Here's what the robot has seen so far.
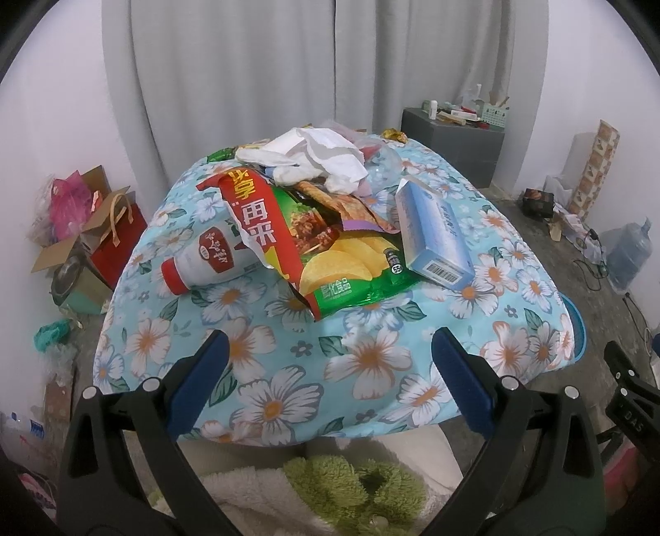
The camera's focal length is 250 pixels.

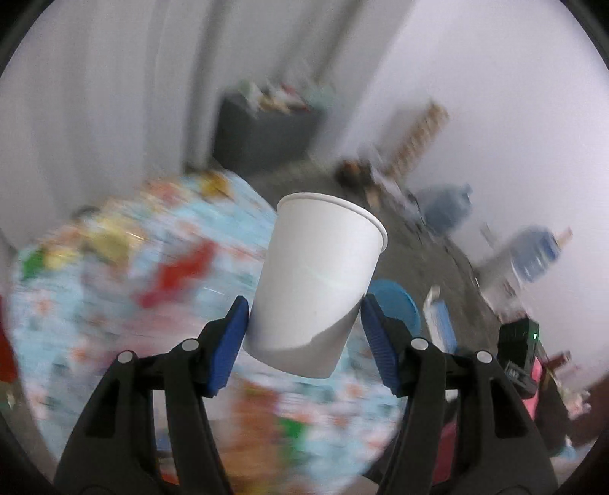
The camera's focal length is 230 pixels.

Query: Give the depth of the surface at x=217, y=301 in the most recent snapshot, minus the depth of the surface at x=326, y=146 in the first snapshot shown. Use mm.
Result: 55 mm
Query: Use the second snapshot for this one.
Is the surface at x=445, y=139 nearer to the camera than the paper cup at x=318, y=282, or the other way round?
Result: the paper cup at x=318, y=282
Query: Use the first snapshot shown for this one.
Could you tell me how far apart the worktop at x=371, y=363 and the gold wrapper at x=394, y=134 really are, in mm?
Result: 549 mm
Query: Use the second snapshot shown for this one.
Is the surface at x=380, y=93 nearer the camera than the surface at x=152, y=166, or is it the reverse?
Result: the surface at x=152, y=166
